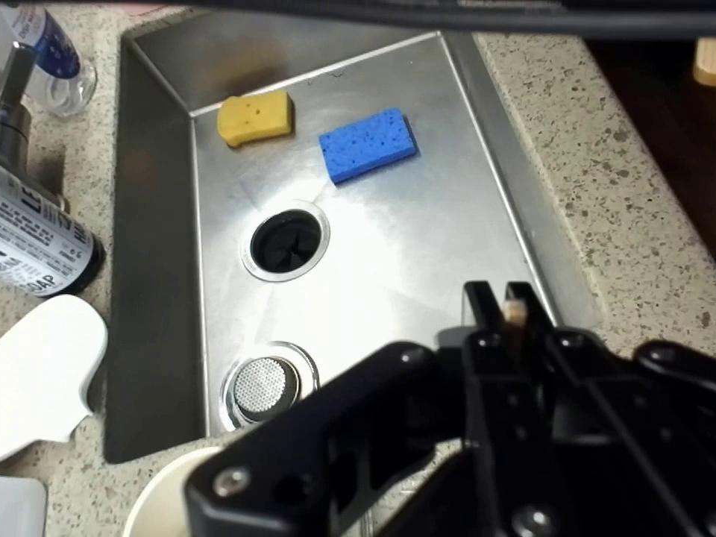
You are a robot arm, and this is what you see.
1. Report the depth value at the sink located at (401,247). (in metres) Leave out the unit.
0.628
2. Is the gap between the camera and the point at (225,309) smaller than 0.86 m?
Yep
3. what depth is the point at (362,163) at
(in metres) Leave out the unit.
0.675
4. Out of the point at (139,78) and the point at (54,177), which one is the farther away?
point at (139,78)
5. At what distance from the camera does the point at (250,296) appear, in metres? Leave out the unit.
0.651
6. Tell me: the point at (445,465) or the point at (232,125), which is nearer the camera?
point at (445,465)
